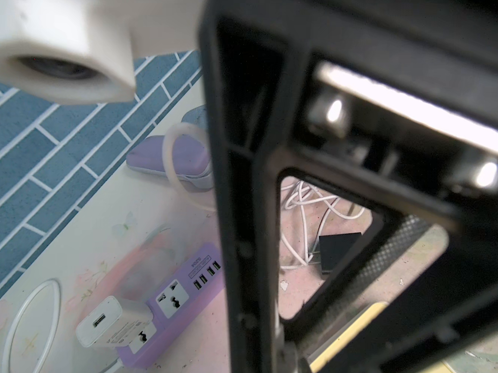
<question>Is the white charger at (116,321) within 50 centimeters of the gripper's fingertips, taking the shortest straight path? (Y/N)</question>
<answer>Y</answer>
<question>If the gripper's fingertips can travel only 50 centimeters, is the purple power strip at (181,298) within reach? (Y/N)</question>
<answer>Y</answer>
